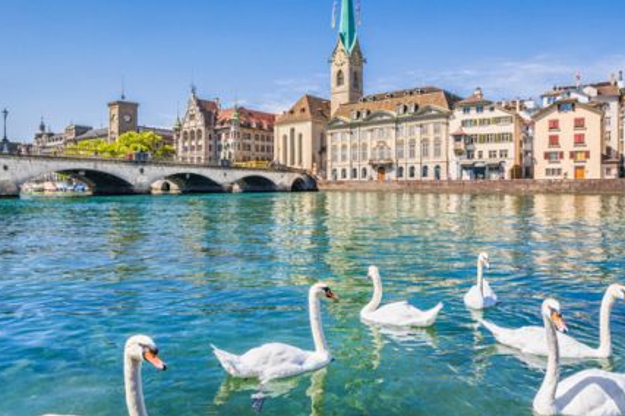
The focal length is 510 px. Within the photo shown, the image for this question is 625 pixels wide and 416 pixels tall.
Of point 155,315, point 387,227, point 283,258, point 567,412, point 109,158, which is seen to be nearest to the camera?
point 567,412

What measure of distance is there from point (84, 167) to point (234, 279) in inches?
2133

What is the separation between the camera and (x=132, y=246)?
20.0 metres

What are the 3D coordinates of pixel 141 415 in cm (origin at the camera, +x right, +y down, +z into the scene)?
(-154, 188, 473)

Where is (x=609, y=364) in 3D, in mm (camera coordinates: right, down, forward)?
(4149, 2179, 6919)

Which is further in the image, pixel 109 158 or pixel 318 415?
pixel 109 158

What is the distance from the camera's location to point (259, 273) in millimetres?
14369

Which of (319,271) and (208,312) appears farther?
(319,271)

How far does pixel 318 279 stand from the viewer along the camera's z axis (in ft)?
43.5

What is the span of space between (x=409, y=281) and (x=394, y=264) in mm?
2653

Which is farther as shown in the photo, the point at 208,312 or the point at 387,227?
the point at 387,227

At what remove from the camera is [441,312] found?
9.72 metres

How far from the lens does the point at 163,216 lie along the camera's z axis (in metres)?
36.1

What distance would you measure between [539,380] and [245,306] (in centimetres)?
598

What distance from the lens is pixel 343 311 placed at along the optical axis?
10.1 meters

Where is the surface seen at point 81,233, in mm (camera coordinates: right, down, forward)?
(-10854, 1212, 24728)

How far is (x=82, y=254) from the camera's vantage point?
18.2 metres

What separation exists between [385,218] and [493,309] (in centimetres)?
2269

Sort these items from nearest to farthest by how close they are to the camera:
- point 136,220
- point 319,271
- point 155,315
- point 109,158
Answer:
point 155,315, point 319,271, point 136,220, point 109,158

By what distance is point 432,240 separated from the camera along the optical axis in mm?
20824

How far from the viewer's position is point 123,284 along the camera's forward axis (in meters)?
12.8

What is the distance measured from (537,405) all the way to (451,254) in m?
12.0

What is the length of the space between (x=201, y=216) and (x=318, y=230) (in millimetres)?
13534
